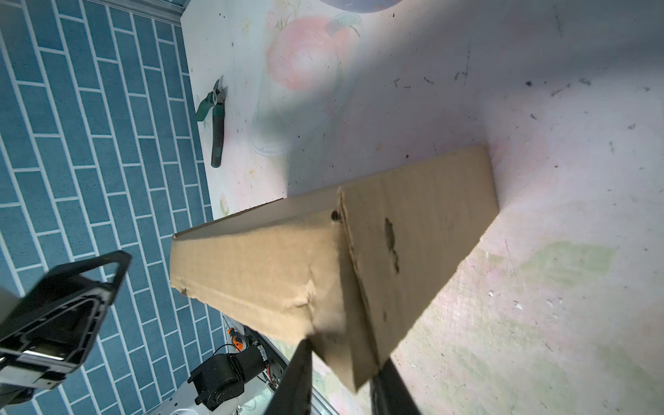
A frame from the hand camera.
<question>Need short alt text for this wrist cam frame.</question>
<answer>Gripper at a cardboard box on a stained white surface</answer>
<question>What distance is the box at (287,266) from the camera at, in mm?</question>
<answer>91</answer>
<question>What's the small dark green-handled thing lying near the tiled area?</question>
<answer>It looks like a small pair of cutters or pliers.</answer>
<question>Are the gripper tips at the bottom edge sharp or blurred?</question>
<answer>Blurred, out of focus</answer>
